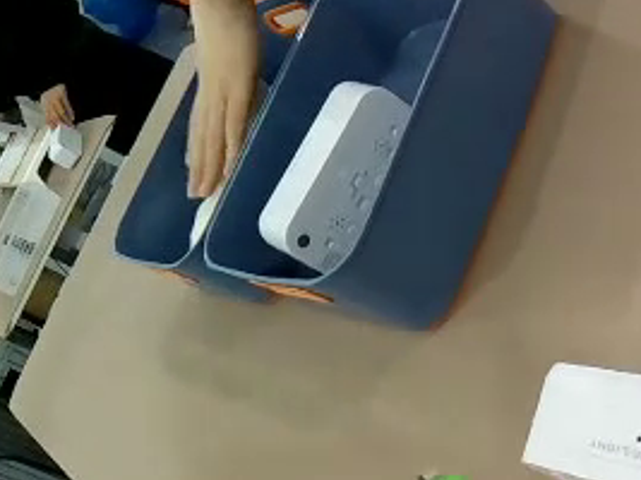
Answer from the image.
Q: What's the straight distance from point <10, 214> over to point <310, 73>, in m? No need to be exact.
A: 1.87 metres.
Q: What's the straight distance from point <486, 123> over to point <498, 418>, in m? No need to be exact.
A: 0.19 metres.
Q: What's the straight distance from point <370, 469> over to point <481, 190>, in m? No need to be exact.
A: 0.19 metres.
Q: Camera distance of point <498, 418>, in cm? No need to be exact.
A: 48 centimetres.
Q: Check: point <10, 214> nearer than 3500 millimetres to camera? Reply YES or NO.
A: YES.
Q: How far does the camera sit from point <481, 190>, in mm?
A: 558 millimetres.
